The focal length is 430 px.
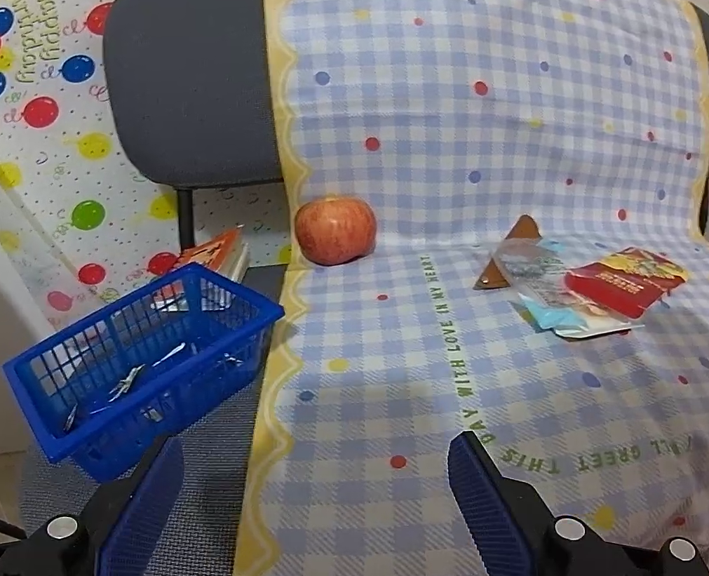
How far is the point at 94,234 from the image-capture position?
21.04 inches

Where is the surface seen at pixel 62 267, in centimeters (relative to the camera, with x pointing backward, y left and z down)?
(-54.1, 43.3, -4.0)

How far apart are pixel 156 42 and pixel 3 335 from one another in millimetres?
568

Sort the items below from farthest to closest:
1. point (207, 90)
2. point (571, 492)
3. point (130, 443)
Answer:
1. point (207, 90)
2. point (130, 443)
3. point (571, 492)

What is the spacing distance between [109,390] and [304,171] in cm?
28.9

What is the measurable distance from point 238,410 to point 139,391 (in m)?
0.082

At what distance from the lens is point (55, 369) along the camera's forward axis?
243 mm

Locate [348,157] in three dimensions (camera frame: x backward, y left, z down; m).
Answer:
(-0.436, 0.005, -0.135)

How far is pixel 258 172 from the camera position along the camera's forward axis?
0.440 meters

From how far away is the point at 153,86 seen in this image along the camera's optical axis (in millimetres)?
384

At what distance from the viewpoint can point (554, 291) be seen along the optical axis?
0.329 m

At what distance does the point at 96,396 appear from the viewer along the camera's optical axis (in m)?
0.267

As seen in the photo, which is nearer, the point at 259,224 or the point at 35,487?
the point at 35,487

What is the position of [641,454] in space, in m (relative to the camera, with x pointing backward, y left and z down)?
(-0.208, -0.179, 0.095)

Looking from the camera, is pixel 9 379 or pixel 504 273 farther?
pixel 504 273

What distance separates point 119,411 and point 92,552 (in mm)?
158

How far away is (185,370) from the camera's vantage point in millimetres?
226

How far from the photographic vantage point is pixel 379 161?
439mm

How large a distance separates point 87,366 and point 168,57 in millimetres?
320

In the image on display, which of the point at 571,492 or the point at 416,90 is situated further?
the point at 416,90

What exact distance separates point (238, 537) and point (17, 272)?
0.589 meters

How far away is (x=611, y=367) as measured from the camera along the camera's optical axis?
0.271 m

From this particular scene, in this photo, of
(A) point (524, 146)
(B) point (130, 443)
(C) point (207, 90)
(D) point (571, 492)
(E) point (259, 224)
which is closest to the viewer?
(D) point (571, 492)
